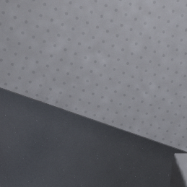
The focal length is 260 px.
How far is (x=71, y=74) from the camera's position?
31.8 centimetres

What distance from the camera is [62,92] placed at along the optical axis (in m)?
0.323

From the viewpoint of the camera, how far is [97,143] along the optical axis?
1315 millimetres

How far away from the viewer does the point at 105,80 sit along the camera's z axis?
32.4 cm

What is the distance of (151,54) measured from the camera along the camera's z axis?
322 mm

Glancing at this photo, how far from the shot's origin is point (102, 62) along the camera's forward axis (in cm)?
31.8

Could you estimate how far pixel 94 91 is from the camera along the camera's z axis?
0.326 metres
